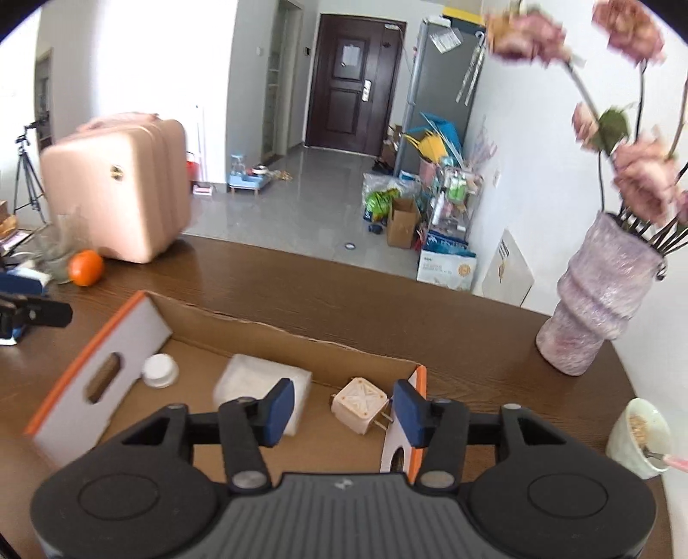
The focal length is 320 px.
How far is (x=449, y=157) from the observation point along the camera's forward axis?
1.86 m

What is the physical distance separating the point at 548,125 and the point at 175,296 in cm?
132.3

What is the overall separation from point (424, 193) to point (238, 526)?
7.969 feet

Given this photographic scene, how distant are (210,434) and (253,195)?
286.1cm

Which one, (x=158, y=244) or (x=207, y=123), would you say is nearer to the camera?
(x=158, y=244)

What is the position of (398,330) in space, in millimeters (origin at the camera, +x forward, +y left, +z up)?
(428, -72, -27)

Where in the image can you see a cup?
(641, 437)

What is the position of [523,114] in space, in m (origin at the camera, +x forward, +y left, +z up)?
(1.127, -0.843, 0.927)

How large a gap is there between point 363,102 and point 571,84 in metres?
3.64

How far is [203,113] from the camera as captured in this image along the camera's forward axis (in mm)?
2089

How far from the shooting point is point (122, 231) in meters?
0.41

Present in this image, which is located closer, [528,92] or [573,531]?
[573,531]

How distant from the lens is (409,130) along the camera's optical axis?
2328 millimetres

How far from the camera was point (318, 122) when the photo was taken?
3925mm

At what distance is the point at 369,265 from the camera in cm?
193.4

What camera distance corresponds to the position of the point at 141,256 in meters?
0.44

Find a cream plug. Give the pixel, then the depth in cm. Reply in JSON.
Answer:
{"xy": [360, 405], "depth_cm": 29.3}

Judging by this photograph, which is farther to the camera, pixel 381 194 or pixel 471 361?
pixel 381 194

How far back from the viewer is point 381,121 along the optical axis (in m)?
3.79
